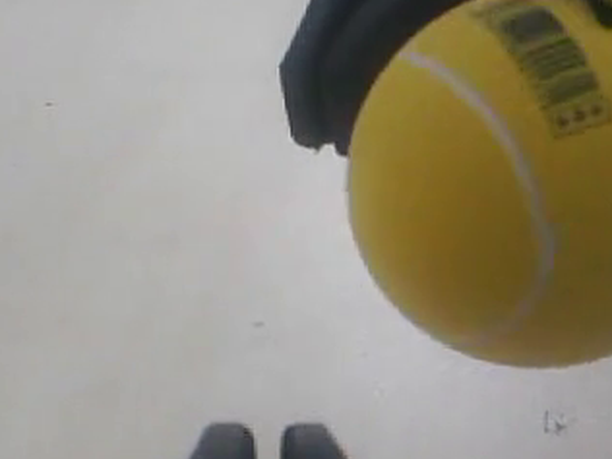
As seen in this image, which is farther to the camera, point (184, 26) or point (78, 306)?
point (184, 26)

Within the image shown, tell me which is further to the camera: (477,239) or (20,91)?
(20,91)

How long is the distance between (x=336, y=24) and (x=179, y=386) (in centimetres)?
20.8

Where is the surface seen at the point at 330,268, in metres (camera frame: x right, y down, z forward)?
(0.011, 0.017, 0.427)

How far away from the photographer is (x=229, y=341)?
38.4 cm

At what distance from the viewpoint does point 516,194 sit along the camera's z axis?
5.46 inches

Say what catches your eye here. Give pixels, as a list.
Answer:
- barcode label (547, 57)

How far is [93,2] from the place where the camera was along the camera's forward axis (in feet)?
2.400

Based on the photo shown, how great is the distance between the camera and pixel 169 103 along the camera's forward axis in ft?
1.887

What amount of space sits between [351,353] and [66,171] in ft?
0.699

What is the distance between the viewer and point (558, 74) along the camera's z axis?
139 mm

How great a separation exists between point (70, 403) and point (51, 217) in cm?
13.8

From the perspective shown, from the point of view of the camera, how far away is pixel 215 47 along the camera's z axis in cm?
65.0

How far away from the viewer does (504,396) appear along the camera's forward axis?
353 mm

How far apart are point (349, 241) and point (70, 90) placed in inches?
9.56

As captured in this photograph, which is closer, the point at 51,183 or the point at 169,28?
the point at 51,183

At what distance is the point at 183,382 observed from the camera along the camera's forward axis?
14.29 inches

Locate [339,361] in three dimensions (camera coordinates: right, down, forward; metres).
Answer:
(0.013, 0.052, 0.372)
